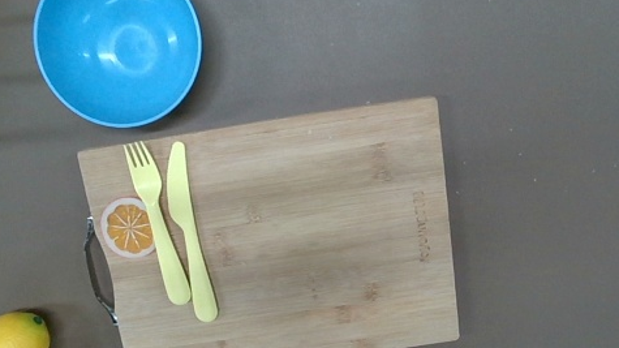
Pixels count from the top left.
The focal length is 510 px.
From the yellow utensil at (147, 181) to the orange at (124, 223): what is the 3D move in camera-relative left/right, up/down and forward/back? In millimeters, please. Roughly is fine. Use signs: + is right and down and forward. Answer in JSON.
Answer:
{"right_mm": -24, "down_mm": 39, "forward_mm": 9}
Hey, can you tell me if the orange at (124, 223) is narrower than 23 millimetres? Answer in JSON.
Answer:
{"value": false}
